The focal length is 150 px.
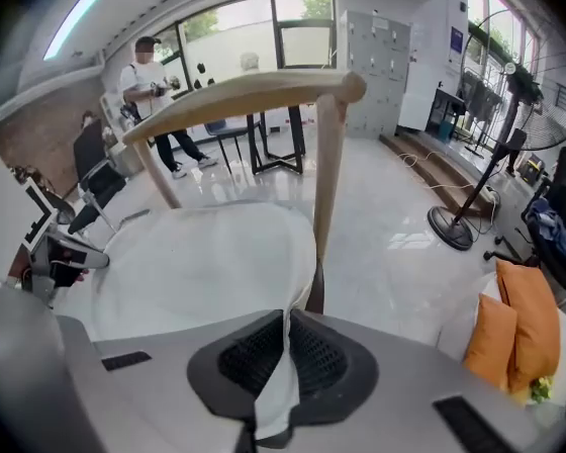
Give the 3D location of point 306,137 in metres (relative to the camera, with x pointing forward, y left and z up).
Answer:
(2.504, -0.411, 1.585)

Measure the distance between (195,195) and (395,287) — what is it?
1.93 meters

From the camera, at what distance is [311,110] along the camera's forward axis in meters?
2.38

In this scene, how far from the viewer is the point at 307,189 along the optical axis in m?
1.39

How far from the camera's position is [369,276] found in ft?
2.56

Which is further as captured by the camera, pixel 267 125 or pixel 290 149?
pixel 267 125

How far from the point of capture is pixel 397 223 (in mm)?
1016

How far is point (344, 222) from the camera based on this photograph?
107.2cm

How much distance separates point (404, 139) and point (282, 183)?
2580 mm

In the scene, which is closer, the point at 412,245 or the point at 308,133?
the point at 412,245

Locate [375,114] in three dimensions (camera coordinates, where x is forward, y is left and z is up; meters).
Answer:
(2.146, -1.620, 2.004)

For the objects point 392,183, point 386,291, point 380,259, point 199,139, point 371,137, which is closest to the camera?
point 386,291

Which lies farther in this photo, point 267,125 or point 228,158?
point 267,125

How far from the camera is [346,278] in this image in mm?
792

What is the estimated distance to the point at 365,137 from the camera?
97.52 inches

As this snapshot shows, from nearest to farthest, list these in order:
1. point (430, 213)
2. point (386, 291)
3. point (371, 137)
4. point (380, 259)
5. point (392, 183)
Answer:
point (386, 291)
point (380, 259)
point (430, 213)
point (392, 183)
point (371, 137)

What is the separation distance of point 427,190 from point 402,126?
76.72 inches

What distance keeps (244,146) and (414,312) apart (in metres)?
3.06

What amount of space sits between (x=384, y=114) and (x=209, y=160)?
10.049 ft

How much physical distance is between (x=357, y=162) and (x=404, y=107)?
72.01 inches

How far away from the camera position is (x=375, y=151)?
2.03 m

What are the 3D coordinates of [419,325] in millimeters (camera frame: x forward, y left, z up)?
(548, -714, -512)

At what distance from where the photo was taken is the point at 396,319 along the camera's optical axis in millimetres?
599
